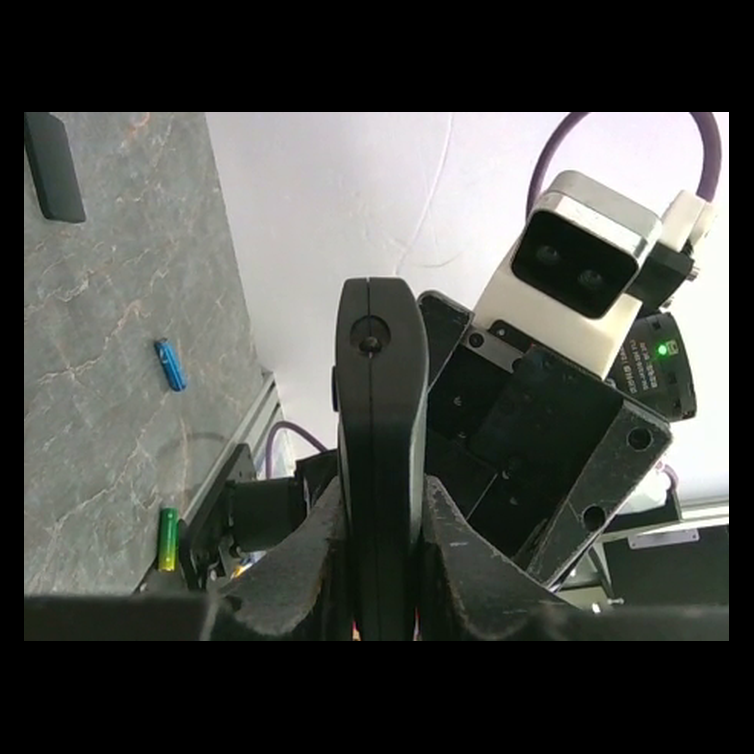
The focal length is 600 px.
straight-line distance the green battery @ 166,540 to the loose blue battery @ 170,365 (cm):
13.3
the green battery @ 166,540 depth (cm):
40.3
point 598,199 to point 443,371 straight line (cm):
8.1
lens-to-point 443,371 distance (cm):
22.9
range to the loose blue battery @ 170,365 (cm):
46.0
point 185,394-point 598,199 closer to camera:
point 598,199
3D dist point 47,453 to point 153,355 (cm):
15.4
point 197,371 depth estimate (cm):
53.2
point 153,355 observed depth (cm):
44.4
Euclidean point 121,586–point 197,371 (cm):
22.4
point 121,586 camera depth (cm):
34.9
